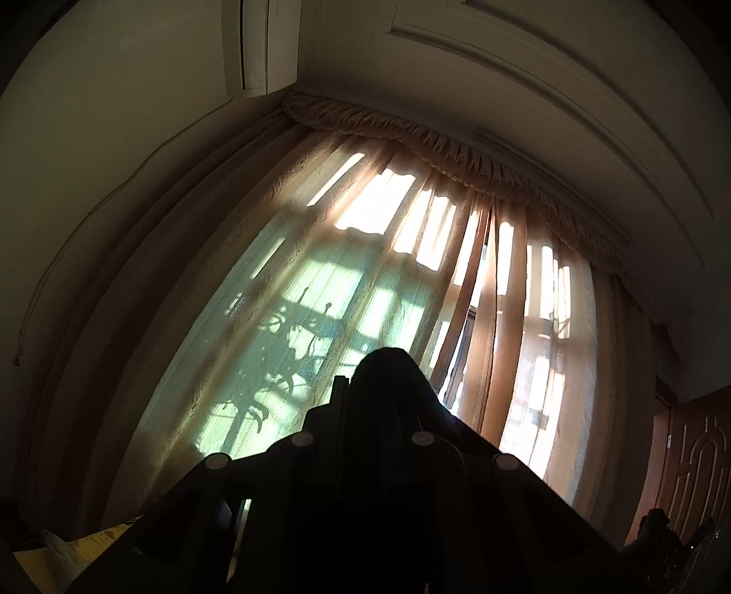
Question: depth of point (x=262, y=154)
Answer in meters.
Answer: 1.005 metres

Question: Along the viewing direction, how far away is point (x=274, y=302) in meters?
Answer: 0.840 metres

Question: For point (x=267, y=316) and point (x=342, y=115), which is farther from the camera?
Answer: point (x=342, y=115)

Question: Checking: how far is point (x=173, y=150) from my camera right now in meters?
Answer: 0.753 metres

Question: Report the depth value at point (x=233, y=92). Answer in meters.
Answer: 0.847 metres

